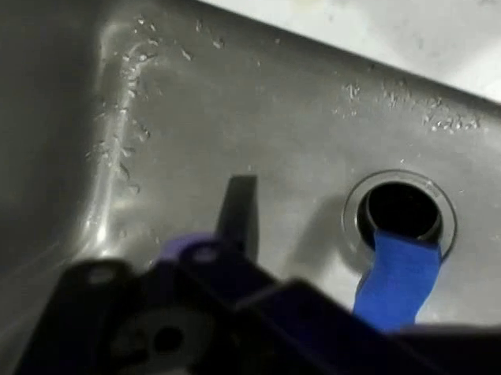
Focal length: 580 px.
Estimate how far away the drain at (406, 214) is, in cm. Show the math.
True span ≈ 11.3 cm
Edges: (342, 221), (452, 210)
Span in the image = √((452 - 342)² + (221 - 210)²) = 111 px
Distance from the camera = focal length · true span / span in the image = 580 · 11.3 / 111 = 59.0 cm
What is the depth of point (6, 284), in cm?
55.8
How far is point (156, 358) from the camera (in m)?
0.115
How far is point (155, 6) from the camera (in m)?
0.573
